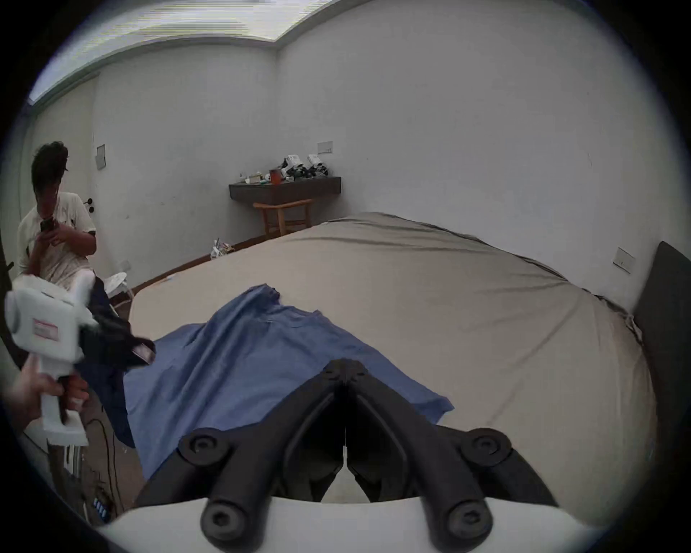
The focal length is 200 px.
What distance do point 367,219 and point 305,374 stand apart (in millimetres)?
1059

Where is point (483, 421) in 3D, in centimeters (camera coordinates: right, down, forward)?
(24.1, 25.2, 24.5)

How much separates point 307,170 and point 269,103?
113.2 centimetres

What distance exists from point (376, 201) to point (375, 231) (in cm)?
46.8

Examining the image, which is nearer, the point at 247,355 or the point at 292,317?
the point at 247,355

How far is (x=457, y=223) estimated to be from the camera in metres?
1.059

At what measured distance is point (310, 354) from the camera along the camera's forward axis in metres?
0.391

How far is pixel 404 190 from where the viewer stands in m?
1.204

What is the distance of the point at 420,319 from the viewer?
483 mm

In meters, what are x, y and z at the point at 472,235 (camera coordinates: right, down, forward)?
(0.731, -0.240, 1.017)

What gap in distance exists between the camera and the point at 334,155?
57.05 inches

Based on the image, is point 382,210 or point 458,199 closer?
point 458,199

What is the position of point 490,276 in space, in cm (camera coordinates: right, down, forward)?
(56.7, -0.3, 67.1)

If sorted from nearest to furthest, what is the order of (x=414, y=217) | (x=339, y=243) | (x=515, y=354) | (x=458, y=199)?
(x=515, y=354), (x=339, y=243), (x=458, y=199), (x=414, y=217)

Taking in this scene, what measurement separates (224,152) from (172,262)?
1166mm

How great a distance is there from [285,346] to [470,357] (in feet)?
1.318

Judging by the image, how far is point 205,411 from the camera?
9.94 inches

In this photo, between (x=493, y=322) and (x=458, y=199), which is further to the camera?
(x=458, y=199)

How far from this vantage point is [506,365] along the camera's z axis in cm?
33.7

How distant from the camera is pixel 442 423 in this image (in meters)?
0.257

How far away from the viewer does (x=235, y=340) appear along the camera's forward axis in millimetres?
389

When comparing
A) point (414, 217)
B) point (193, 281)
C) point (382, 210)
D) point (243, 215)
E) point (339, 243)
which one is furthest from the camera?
point (243, 215)

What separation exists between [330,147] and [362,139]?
32.4cm
